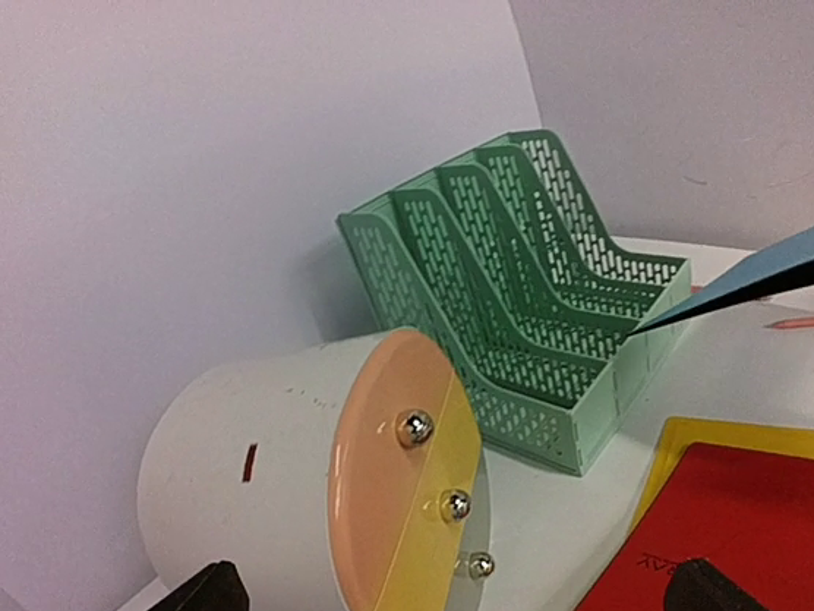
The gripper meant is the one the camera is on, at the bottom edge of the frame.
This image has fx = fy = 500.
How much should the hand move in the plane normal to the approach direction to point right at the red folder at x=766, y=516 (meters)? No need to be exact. Move 0.26 meters to the right and 0.19 meters down.
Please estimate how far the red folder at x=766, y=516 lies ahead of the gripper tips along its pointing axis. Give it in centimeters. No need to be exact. Estimated 19 centimeters.
